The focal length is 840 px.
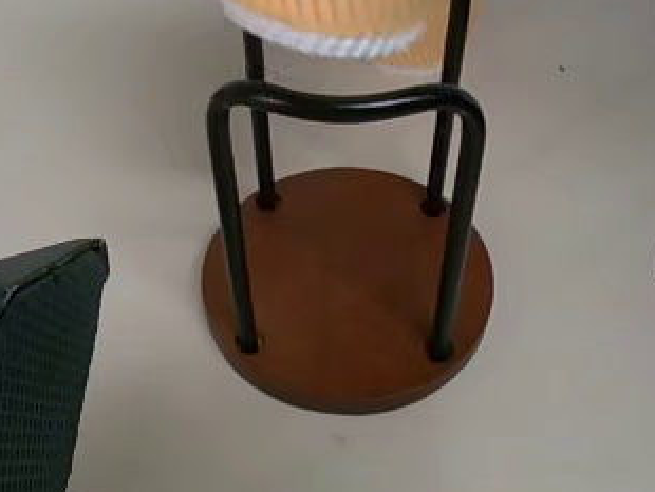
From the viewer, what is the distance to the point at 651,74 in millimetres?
379

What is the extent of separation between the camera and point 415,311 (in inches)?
11.48

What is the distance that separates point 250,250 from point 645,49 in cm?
21.7

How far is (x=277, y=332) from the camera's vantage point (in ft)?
0.937

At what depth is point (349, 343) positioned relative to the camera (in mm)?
284

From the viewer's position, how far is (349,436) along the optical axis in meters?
0.272

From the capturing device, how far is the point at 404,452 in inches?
10.59

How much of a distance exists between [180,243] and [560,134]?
0.167m

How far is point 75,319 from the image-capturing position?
0.091 meters

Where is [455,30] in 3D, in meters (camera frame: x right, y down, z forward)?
(0.038, -0.064, 0.247)

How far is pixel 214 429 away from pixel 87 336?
0.182m

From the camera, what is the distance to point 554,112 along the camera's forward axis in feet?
1.195

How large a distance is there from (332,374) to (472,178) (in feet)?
0.294

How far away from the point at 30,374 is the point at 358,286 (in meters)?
0.224

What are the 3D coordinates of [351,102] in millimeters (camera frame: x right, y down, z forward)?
(6, -34, 195)

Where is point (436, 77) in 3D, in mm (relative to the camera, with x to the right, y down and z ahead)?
(49, -77, 377)

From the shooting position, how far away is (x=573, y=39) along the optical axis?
15.57 inches
